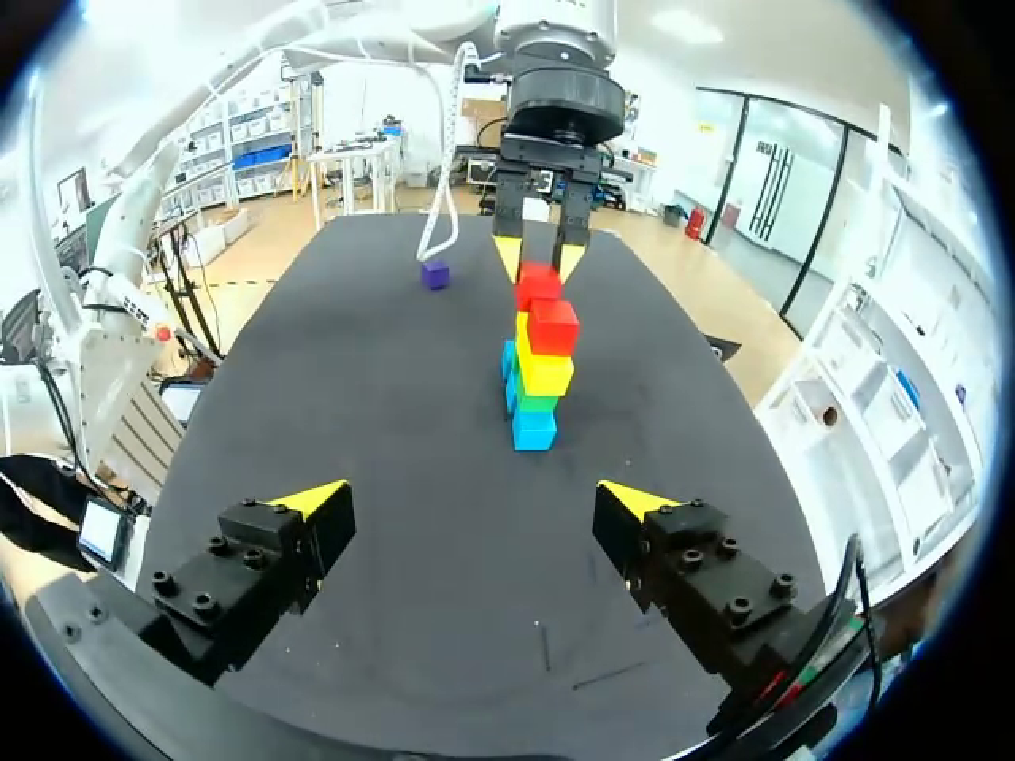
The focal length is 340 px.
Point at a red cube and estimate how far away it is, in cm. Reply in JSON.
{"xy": [555, 325], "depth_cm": 22.5}
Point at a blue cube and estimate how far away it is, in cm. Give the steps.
Position in the image: (533, 428)
Edge pixels: (513, 431), (555, 431)
Size in the image = 555 - 513 = 42 px
Real size: about 3.5 cm
Depth = focal length * real size / size in the image = 340 * 3.5 / 42 = 28.3 cm
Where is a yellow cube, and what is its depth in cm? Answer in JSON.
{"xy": [544, 373], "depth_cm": 23.8}
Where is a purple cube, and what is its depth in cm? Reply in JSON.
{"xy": [435, 270], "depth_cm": 44.2}
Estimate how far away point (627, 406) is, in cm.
33.4
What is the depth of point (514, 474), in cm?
26.7
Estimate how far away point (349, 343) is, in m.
0.361
